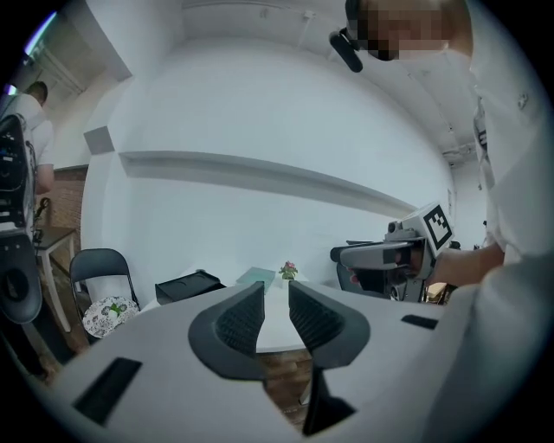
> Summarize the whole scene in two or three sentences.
The camera looks out over a dark gripper toward a white table against a white wall, with a black open container, a greenish flat item and a small potted plant with pinkish flowers. A person in white stands close on the right, near a gripper-like device with a black-and-white square marker, while another person stands at the far left. A black folding chair with a patterned round item on it is at the left.
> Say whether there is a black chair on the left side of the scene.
Yes, there is a black chair.
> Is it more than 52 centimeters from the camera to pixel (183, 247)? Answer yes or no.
yes
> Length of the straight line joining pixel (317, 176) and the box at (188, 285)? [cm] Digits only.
96.0
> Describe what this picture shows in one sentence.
A wide-angle view past a dark two-jawed gripper shows a white-walled room with a white table, a black folding chair, people and other equipment.
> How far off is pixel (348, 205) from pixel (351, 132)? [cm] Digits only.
60.8
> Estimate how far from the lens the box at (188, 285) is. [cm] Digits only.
43.9
